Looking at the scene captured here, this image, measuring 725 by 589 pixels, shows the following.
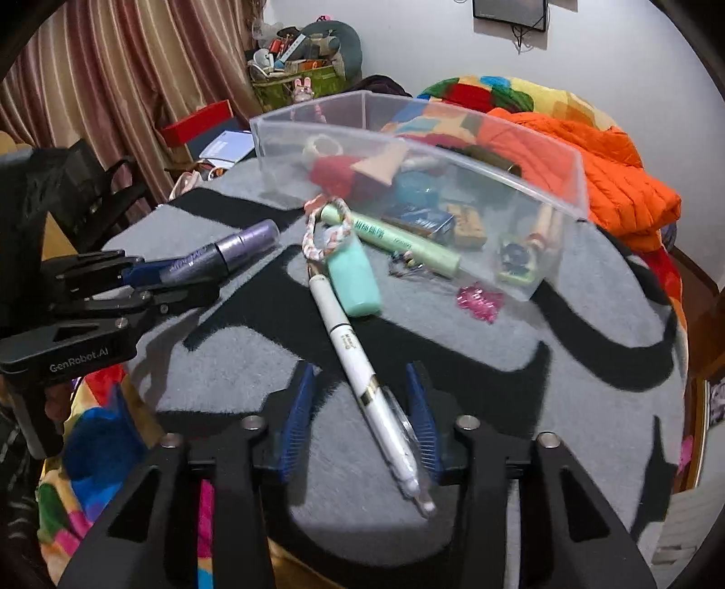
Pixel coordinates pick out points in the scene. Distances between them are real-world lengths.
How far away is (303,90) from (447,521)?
1.35 meters

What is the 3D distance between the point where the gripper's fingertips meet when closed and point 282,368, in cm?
3.7

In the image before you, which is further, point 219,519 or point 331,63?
point 331,63

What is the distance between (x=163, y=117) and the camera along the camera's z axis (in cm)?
113.1

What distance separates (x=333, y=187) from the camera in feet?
0.66

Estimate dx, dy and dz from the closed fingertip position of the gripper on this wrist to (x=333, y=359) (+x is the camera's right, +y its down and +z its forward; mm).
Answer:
(-12, -8, 5)

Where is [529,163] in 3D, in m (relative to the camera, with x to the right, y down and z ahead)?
(0.169, -0.135, 0.211)

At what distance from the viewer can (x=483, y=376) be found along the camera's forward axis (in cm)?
12.4

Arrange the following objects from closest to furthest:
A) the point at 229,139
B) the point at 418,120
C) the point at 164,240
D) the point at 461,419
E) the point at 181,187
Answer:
1. the point at 461,419
2. the point at 164,240
3. the point at 418,120
4. the point at 181,187
5. the point at 229,139

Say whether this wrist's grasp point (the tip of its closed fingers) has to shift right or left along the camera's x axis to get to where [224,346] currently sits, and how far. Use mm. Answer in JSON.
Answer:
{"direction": "left", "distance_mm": 73}

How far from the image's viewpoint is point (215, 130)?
880 millimetres

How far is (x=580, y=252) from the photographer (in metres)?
0.18

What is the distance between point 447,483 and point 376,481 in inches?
1.66

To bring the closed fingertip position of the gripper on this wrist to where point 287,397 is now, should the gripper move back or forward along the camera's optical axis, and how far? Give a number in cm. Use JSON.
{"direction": "back", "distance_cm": 3.7}

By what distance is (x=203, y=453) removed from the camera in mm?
65

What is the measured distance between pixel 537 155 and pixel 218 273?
0.29 meters

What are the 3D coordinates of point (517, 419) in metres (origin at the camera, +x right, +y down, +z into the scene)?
(0.076, 0.056, 0.108)

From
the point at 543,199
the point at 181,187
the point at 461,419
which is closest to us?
the point at 461,419

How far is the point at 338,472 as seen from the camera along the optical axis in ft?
0.32

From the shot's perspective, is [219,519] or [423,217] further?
[423,217]

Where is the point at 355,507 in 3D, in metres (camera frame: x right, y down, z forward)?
(0.000, 0.081, 0.089)

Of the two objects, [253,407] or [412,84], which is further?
[412,84]

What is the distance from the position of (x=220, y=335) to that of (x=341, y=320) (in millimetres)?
71

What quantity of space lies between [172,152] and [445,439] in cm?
132.8

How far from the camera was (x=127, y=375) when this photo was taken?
0.13 m

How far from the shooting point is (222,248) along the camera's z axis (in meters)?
0.17

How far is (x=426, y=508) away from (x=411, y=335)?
0.09 metres
